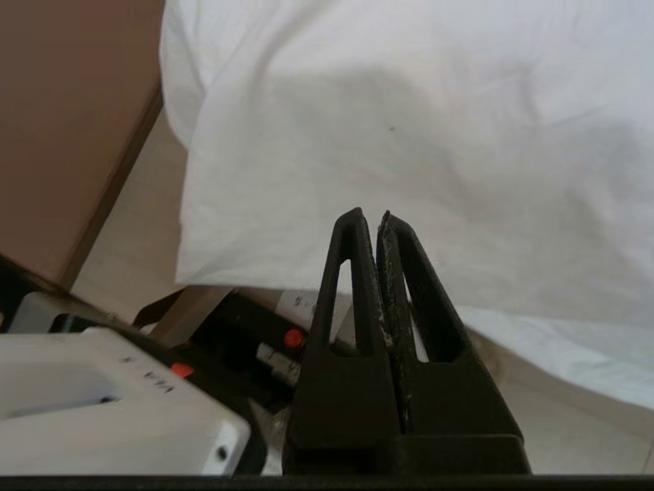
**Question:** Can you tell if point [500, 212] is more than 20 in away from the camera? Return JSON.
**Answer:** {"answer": false}

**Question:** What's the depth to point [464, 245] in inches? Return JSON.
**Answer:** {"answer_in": 10.9}

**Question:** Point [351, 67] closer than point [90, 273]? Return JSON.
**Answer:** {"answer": true}

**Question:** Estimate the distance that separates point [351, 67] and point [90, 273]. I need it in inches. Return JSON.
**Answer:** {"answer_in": 46.6}

